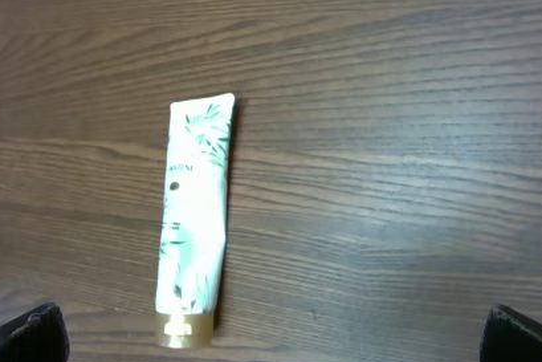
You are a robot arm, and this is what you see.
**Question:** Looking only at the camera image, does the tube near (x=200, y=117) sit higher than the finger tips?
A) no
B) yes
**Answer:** B

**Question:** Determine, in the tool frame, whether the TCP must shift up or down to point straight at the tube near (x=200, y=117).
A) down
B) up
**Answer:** A

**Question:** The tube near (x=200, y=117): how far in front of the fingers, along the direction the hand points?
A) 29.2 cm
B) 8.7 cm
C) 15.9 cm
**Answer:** A

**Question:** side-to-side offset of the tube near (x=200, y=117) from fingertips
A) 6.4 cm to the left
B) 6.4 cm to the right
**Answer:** A

